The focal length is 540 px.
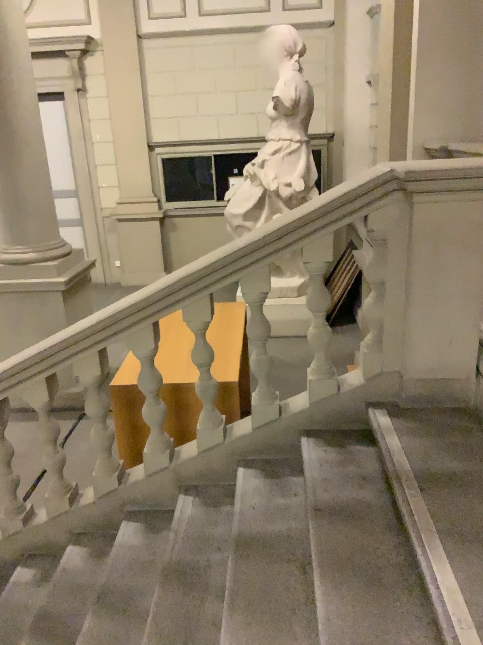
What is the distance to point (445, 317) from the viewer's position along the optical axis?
7.38ft

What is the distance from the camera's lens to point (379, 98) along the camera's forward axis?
15.8 feet

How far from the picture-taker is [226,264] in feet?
7.56

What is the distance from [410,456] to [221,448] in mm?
941

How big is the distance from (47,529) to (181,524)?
0.88m

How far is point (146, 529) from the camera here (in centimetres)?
251

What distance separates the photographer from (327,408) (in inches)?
98.1

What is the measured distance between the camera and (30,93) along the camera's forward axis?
470cm

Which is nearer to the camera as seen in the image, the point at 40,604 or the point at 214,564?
the point at 214,564

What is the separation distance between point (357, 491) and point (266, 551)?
0.41 meters

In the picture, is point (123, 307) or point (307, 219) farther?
point (123, 307)

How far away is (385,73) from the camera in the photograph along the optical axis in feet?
15.4

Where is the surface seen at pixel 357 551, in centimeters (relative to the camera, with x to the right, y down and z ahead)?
(39, 78, 177)

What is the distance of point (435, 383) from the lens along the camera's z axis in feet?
7.73

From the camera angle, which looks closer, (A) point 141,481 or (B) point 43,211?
(A) point 141,481

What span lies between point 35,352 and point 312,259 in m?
1.35

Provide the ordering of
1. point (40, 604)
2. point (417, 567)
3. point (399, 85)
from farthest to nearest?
point (399, 85), point (40, 604), point (417, 567)

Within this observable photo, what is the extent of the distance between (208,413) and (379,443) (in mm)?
855

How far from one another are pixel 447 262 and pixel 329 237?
19.1 inches

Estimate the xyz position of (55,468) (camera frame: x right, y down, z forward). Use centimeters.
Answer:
(-96, 80, 280)

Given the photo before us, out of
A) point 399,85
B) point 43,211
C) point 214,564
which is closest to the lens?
point 214,564

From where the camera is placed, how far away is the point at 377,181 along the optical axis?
7.08 ft

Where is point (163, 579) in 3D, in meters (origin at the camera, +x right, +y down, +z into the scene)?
(-0.30, 1.03, 2.10)
